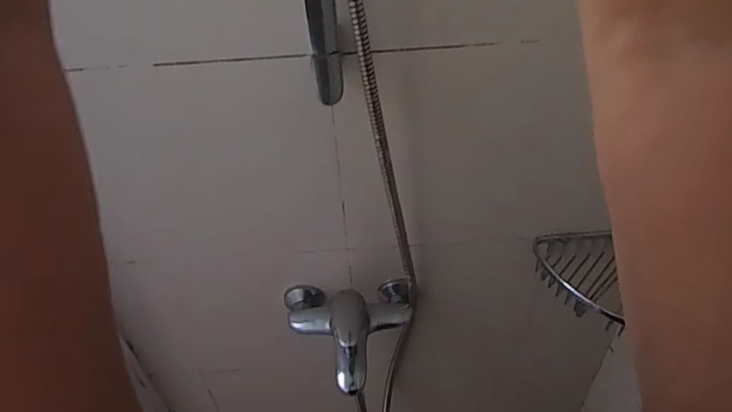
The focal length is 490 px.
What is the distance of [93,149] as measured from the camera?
20.89 inches

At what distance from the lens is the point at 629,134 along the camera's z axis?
188mm

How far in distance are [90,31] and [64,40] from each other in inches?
1.02

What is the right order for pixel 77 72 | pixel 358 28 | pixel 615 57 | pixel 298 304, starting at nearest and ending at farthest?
pixel 615 57
pixel 358 28
pixel 77 72
pixel 298 304

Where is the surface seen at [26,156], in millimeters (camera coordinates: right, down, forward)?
(-119, -17, 172)

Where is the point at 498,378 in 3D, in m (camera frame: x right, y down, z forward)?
(0.264, 0.343, 0.976)

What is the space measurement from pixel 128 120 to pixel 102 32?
0.316 ft

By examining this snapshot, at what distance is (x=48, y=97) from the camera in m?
0.174

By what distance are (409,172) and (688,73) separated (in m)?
0.457

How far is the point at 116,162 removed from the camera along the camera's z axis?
0.552m

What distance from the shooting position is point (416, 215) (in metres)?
0.687

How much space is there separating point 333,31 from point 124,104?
24.3cm

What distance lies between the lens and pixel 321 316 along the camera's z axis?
0.772m

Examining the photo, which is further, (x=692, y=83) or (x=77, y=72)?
(x=77, y=72)

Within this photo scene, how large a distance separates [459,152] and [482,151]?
39mm

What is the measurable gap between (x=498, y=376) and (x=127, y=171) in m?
0.776

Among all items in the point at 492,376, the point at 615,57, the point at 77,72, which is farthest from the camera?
the point at 492,376

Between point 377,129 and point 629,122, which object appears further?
point 377,129

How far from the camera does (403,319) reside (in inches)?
29.23

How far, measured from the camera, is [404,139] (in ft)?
1.942

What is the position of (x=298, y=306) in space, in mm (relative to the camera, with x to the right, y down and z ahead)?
(-106, 157, 766)

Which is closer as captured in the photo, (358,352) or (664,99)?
(664,99)

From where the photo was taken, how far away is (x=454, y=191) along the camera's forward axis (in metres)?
0.715
